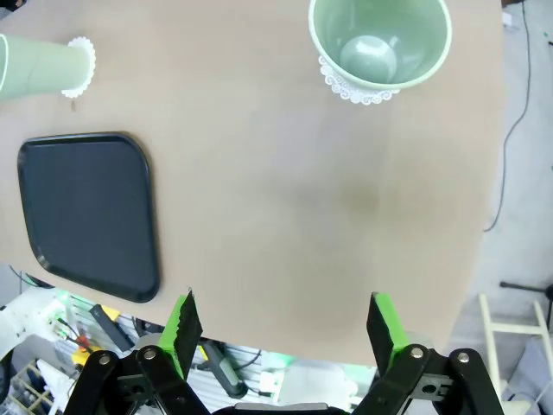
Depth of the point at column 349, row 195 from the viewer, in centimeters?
Roughly 34.9 centimeters from the viewpoint.

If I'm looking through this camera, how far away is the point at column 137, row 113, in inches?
14.7 inches, roughly.

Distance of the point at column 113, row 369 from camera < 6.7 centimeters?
no

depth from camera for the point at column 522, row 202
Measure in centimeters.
It's 111.6 centimeters away.

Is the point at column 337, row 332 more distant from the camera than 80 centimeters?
no

